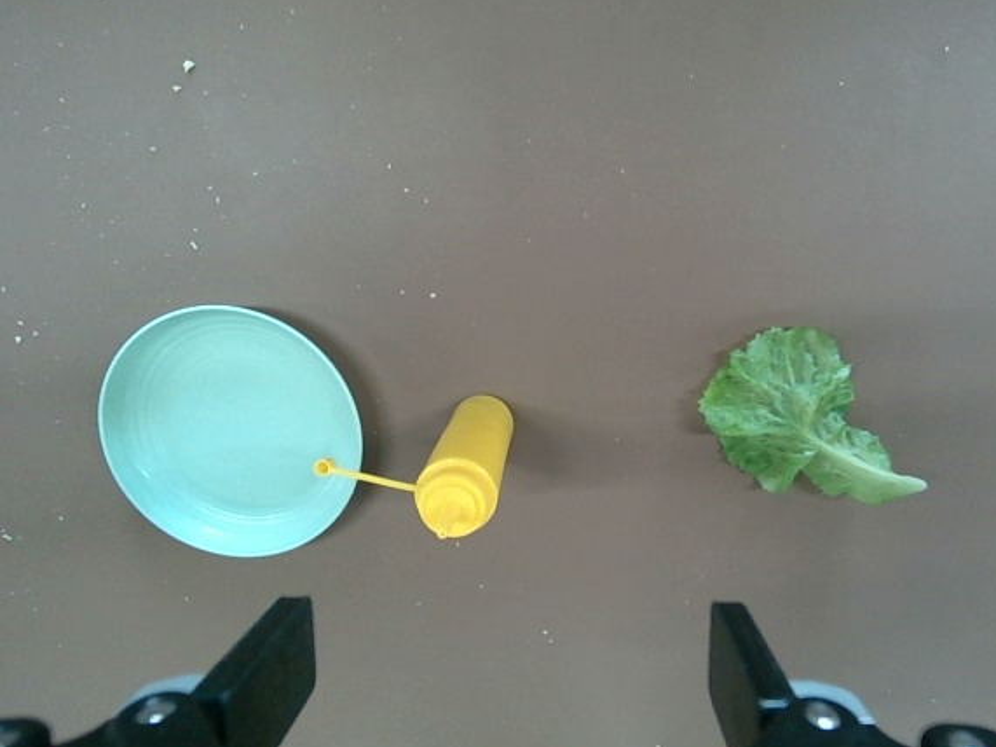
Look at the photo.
the mint-green plate width, estimated: 20 centimeters.
depth reading for the green lettuce leaf: 50 centimeters.
